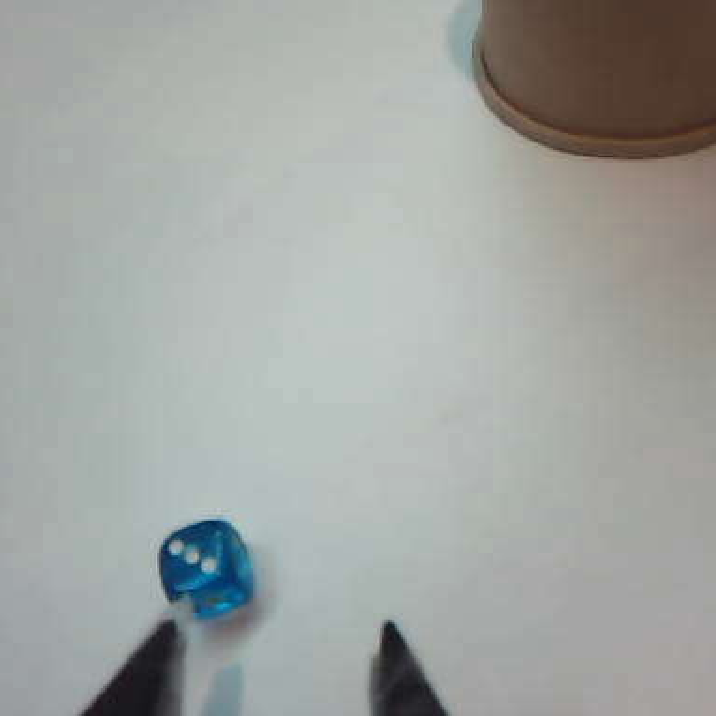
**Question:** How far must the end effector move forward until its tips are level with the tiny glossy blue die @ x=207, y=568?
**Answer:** The tiny glossy blue die @ x=207, y=568 is 3.0 centimetres ahead.

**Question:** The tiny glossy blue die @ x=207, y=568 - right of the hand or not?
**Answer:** no

